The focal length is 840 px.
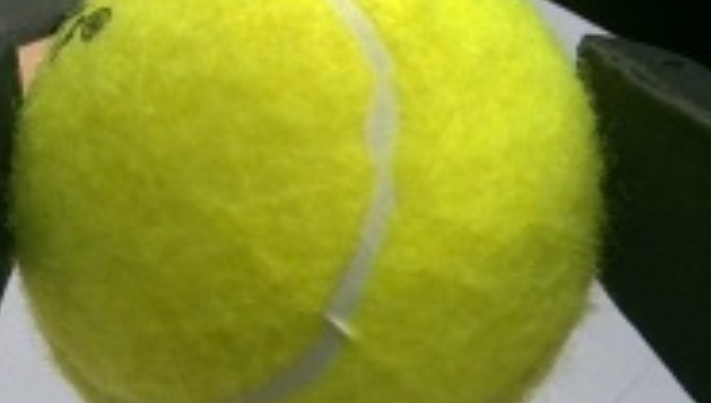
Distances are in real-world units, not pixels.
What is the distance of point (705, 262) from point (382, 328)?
3.6 centimetres

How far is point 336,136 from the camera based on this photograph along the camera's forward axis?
0.251 ft

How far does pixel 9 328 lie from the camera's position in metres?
0.345

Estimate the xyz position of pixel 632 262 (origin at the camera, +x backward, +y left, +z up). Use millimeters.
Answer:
(-104, -32, -7)

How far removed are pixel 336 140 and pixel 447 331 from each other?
0.021 metres

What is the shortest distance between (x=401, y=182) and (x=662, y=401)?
36.5 cm

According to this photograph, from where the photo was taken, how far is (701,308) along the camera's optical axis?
3.64 inches

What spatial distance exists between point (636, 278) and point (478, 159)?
1.30 inches

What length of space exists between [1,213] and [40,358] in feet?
0.877

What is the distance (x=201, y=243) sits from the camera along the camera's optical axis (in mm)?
78

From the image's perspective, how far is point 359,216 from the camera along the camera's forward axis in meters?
0.077

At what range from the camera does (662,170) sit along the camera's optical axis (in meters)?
0.097

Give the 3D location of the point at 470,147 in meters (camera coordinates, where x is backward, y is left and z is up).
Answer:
(-0.081, -0.011, 0.005)

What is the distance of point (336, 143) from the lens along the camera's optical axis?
7.7 centimetres

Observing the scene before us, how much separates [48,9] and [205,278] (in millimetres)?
1800

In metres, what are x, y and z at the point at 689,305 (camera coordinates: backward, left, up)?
(-0.094, -0.035, -0.011)

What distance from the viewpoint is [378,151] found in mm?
77

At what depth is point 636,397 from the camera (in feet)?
1.326
